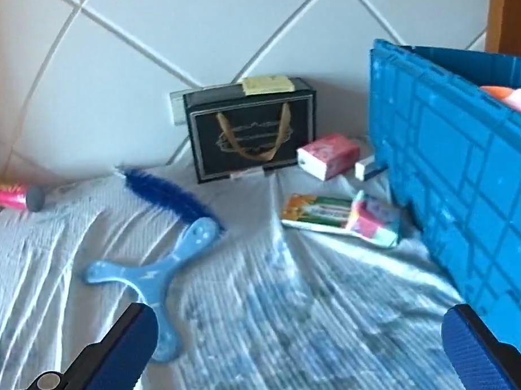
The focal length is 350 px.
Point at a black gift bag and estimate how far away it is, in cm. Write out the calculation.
Location: (251, 135)
Edge pixels: (190, 140), (315, 113)
Size in the image = sqrt((315 - 190)**2 + (140 - 113)**2) = 128 px
True size ~ 27.1 cm
Distance = focal length * true size / size in the image = 350 * 27.1 / 128 = 74.1 cm
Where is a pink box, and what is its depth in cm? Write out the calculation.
Location: (328, 155)
Edge pixels: (302, 168), (359, 143)
Size in the image = sqrt((359 - 302)**2 + (168 - 143)**2) = 62 px
True size ~ 13.9 cm
Distance = focal length * true size / size in the image = 350 * 13.9 / 62 = 78.5 cm
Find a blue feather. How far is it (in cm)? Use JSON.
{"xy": [166, 195], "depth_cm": 67.2}
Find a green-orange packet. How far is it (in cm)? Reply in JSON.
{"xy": [319, 209], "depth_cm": 63.5}
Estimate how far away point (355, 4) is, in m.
0.728
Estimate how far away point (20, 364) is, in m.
0.357
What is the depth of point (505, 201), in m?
0.298
